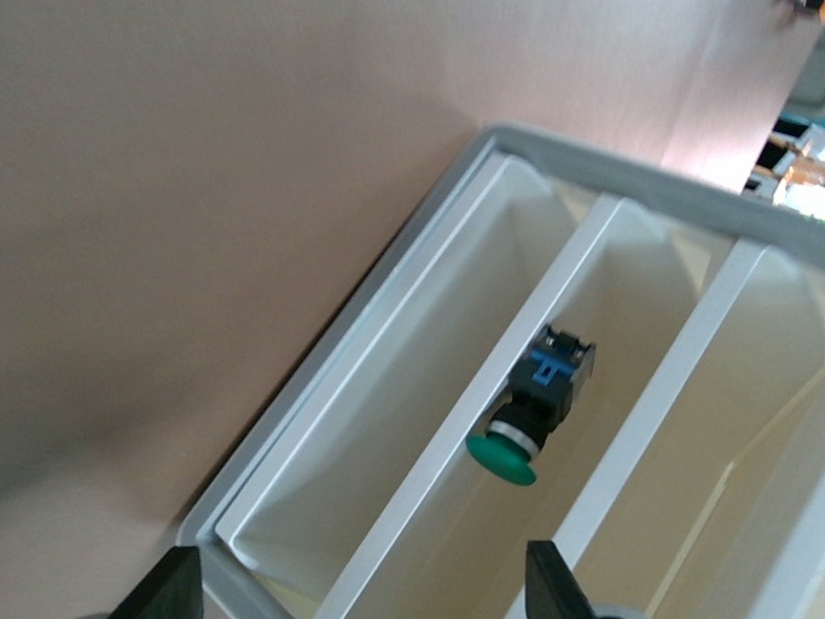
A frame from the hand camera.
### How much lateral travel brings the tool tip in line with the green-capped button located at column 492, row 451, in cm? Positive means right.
+5.5

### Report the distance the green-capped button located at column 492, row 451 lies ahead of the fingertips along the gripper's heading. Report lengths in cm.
10.6

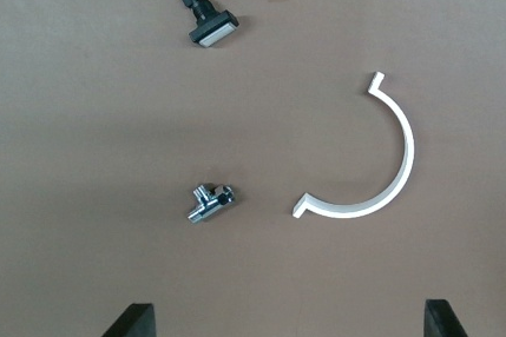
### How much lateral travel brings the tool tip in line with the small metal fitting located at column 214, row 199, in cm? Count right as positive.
-11.5

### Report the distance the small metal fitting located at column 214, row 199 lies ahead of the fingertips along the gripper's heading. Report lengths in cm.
36.9

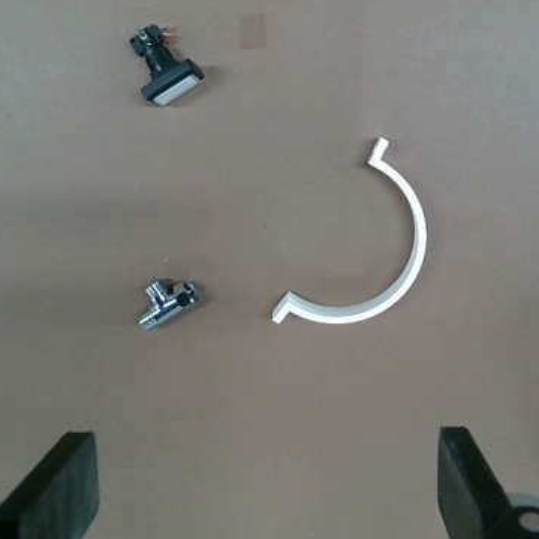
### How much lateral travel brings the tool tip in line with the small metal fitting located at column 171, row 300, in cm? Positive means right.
-11.5

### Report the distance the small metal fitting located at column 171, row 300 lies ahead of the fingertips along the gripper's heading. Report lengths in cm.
36.8

